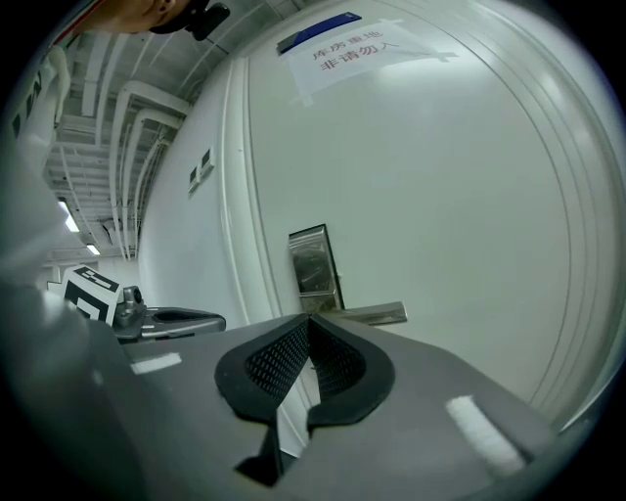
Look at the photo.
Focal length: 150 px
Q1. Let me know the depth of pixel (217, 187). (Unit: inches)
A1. About 14.1 inches

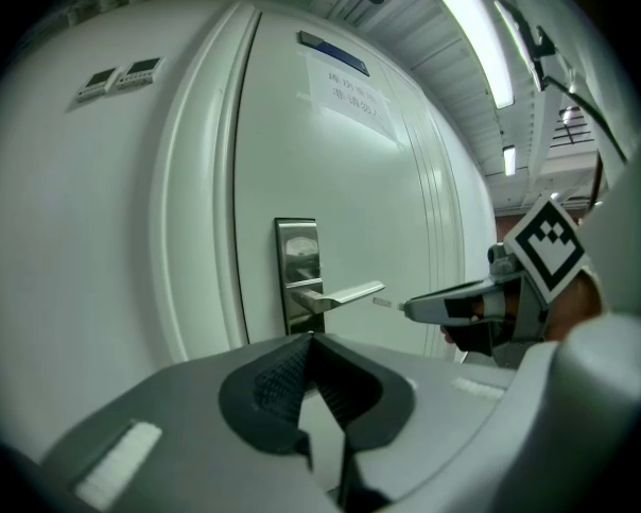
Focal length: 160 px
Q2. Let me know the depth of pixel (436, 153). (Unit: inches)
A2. About 24.0 inches

